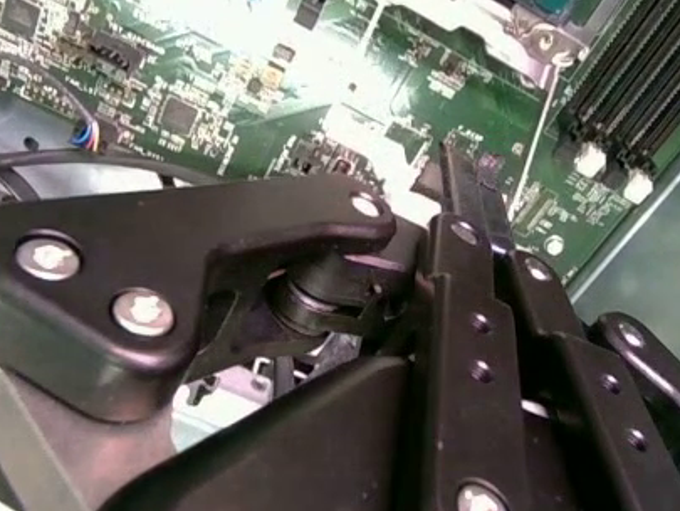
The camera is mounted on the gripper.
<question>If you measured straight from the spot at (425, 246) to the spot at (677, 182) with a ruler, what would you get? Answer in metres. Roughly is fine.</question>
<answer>0.15</answer>
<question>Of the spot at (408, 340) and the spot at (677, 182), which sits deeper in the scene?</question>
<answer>spot at (677, 182)</answer>
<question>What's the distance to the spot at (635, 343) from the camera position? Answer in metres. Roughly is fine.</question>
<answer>0.11</answer>
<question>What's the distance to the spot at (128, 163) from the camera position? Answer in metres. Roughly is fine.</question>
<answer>0.24</answer>
